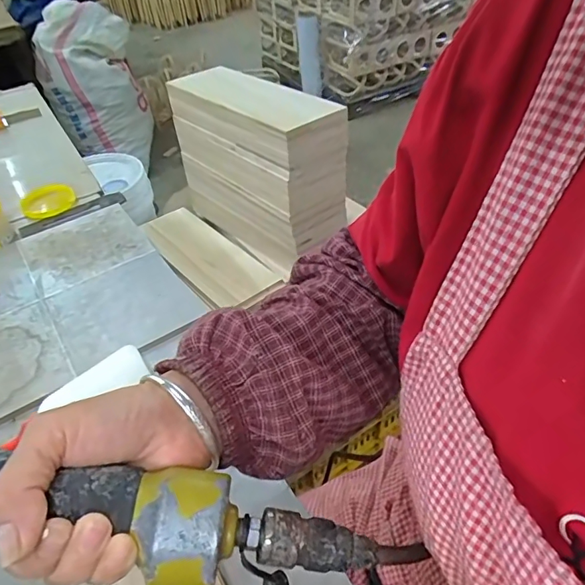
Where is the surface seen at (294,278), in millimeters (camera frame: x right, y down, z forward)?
(2, -11, 364)

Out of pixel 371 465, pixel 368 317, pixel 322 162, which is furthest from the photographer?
pixel 322 162

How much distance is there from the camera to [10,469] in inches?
7.86

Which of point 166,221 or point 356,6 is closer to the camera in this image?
point 166,221

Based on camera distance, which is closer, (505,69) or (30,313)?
(505,69)

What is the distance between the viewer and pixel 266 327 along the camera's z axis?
0.283 metres

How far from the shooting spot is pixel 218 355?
0.891 feet

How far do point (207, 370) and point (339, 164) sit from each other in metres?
0.443

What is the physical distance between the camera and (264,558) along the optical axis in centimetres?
22.4

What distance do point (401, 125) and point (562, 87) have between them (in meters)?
2.603

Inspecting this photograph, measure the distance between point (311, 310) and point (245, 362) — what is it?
0.200 feet

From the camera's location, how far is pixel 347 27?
2.202 m

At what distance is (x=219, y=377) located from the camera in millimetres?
264

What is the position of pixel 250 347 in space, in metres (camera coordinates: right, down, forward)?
(-0.024, 0.031, 0.271)

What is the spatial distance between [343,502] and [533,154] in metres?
0.351

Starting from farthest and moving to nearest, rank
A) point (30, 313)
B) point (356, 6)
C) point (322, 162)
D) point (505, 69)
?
1. point (356, 6)
2. point (322, 162)
3. point (30, 313)
4. point (505, 69)

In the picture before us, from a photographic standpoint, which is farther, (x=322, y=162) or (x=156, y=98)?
(x=156, y=98)

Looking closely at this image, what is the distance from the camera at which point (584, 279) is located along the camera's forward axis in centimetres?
16.8

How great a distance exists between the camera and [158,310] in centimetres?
56.5

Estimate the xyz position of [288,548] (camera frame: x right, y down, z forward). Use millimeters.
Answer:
(-2, 120, 224)

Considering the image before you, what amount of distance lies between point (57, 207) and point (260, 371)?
1.964ft

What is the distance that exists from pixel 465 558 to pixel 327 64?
8.697 feet

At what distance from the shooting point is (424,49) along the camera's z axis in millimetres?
2512
